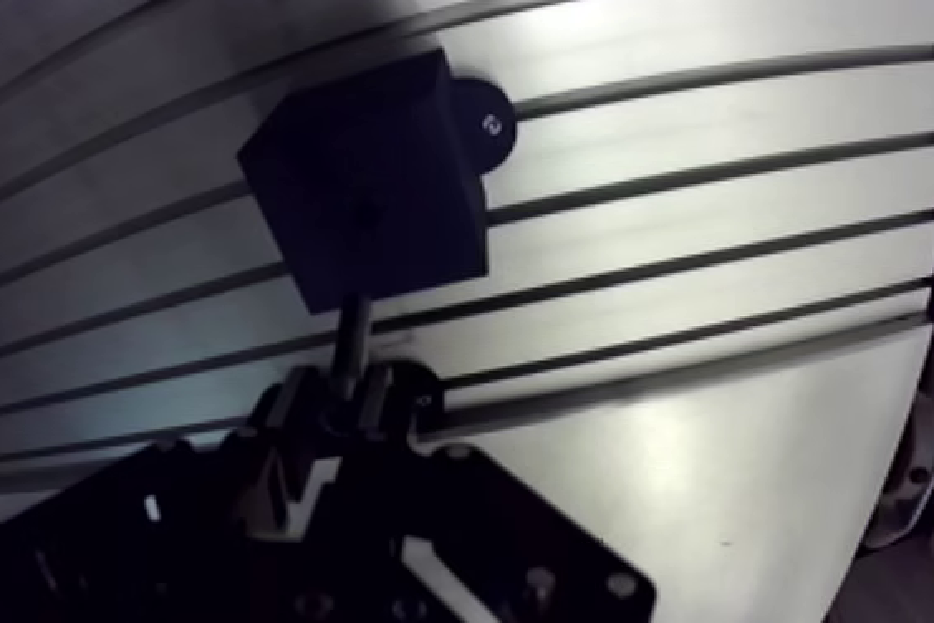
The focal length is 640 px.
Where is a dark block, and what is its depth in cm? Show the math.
Location: (363, 181)
Opposite edges: (265, 217), (466, 161)
Size in pixels = √((466 − 265)² + (217 − 161)²) = 209 px
True size ≈ 7.6 cm
Distance = focal length × true size / size in pixels = 640 × 7.6 / 209 = 23.3 cm
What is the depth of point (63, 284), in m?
0.328
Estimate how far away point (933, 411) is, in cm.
37.2
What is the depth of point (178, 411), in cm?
39.4
